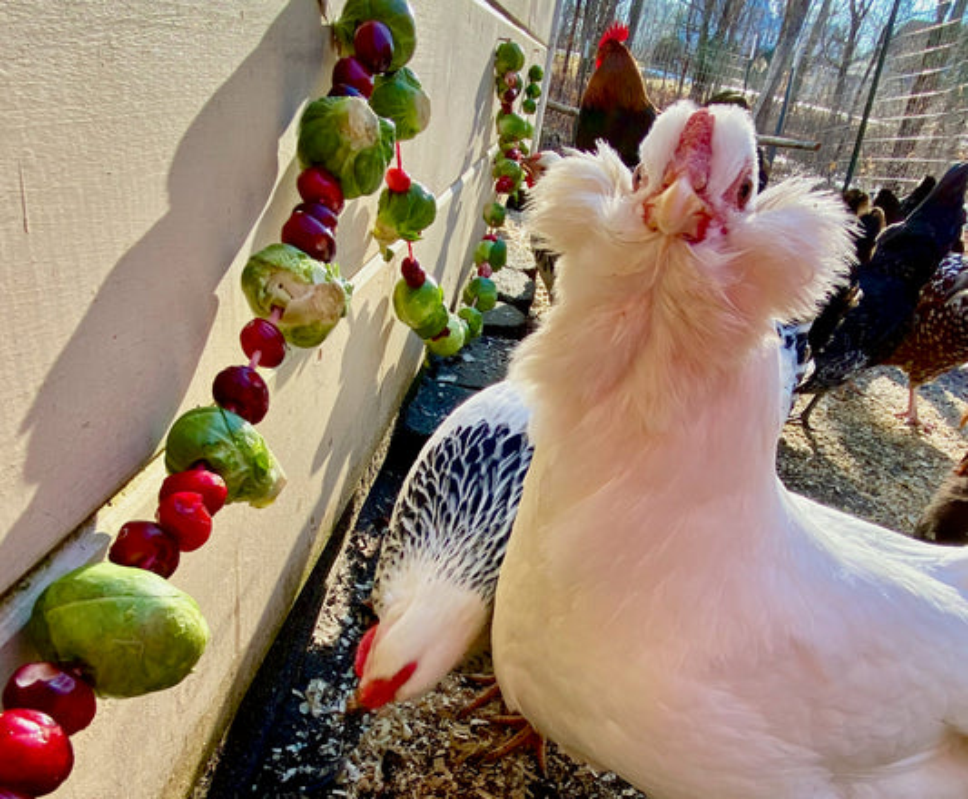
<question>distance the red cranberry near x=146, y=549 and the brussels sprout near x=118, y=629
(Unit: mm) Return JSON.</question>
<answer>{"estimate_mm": 24}</answer>
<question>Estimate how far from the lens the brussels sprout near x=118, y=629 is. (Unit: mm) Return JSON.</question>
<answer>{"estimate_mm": 223}</answer>
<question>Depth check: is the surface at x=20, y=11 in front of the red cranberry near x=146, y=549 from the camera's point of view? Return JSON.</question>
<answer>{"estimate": true}</answer>
